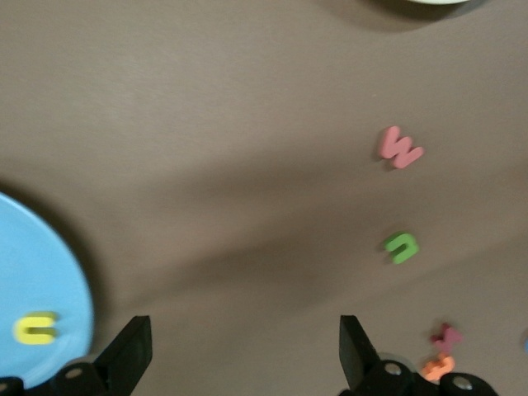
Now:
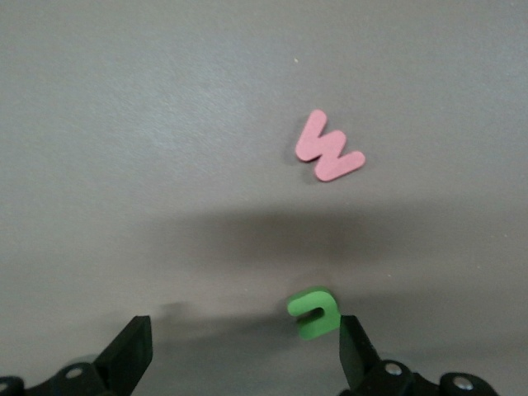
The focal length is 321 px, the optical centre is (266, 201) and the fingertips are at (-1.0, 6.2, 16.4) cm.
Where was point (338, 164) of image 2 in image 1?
[408, 157]
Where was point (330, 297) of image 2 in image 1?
[411, 235]
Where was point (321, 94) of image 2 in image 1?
[392, 115]
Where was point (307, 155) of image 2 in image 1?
[389, 155]
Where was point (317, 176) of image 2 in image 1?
[394, 166]
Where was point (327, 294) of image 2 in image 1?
[409, 234]
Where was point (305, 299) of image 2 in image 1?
[396, 240]
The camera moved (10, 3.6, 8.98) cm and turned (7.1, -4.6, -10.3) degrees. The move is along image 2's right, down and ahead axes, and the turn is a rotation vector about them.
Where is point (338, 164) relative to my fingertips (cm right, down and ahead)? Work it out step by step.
In image 1: (408, 157)
Lens distortion: small
With the camera's turn undone = (408, 157) rotated by (-7.1, 4.6, 10.3) degrees = (441, 225)
Disparity in x = 441 - 338 = 103 px
Pixels from centre = 441 - 266 = 175 px
Depth = (focal length × move right - pixels from centre × move ahead) / disparity = (321 × 10 - 175 × 8.98) / 103 = (3210 - 1571.5) / 103 = 1638.5 / 103 = 15.9 cm
Right of the camera = (x - centre x) × depth / focal length = (338 - 266) × 15.9 / 321 = 3.6 cm
Down from the camera = (y - centre y) × depth / focal length = (164 - 201) × 15.9 / 321 = -1.8 cm
Offset = (right, down, depth) - fingertips = (3.6, -1.8, 15.9) - (-1.0, 6.2, 16.4) = (4.6, -8.0, -0.5) cm
If I closed now, would that point be between the fingertips? no
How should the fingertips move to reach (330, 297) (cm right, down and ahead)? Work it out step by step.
In image 1: (411, 235)
Lens distortion: small
With the camera's turn undone = (411, 235) rotated by (-7.1, 4.6, 10.3) degrees = (435, 308)
Disparity in x = 435 - 330 = 105 px
Pixels from centre = 435 - 266 = 169 px
Depth = (focal length × move right - pixels from centre × move ahead) / disparity = (321 × 10 - 169 × 8.98) / 105 = (3210 - 1517.62) / 105 = 1692.38 / 105 = 16.1 cm
Right of the camera = (x - centre x) × depth / focal length = (330 - 266) × 16.1 / 321 = 3.2 cm
Down from the camera = (y - centre y) × depth / focal length = (297 - 201) × 16.1 / 321 = 4.8 cm
Offset = (right, down, depth) - fingertips = (3.2, 4.8, 16.1) - (-1.0, 6.2, 16.4) = (4.2, -1.4, -0.3) cm
If I closed now, would that point be between the fingertips? maybe
